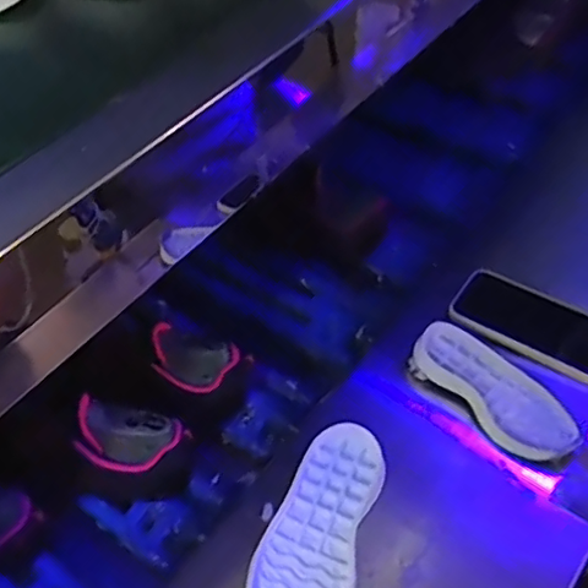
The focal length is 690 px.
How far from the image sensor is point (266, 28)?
601mm

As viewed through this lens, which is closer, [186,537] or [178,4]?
[178,4]

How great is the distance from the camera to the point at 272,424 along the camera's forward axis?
2.201ft

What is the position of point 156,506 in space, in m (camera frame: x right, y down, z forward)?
(-0.126, 0.194, 0.606)

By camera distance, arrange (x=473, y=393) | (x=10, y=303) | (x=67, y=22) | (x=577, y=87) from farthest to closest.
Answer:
(x=577, y=87), (x=10, y=303), (x=473, y=393), (x=67, y=22)

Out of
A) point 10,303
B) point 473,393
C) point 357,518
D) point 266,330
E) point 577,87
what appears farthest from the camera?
point 577,87

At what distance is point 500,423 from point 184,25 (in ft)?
1.39

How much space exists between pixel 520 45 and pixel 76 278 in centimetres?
70.8

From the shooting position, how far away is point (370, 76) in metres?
1.19

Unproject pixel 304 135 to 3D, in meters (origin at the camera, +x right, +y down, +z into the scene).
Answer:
(0.011, -0.272, 1.242)

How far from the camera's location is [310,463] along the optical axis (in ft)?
1.93

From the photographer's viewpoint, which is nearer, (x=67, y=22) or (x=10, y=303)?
(x=67, y=22)

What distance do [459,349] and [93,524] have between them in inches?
14.97

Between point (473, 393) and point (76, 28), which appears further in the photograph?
point (473, 393)

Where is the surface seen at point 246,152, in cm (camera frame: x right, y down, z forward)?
(-7.8, -21.5, 108.5)

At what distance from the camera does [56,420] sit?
66.2cm

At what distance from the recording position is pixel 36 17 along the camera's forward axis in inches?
19.21

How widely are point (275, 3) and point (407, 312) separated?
0.39 meters

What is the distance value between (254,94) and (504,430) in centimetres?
74.3

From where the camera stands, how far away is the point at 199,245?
79.8 centimetres

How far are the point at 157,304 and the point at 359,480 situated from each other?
339 mm

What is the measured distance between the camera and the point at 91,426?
0.56m

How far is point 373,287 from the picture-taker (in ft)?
2.75
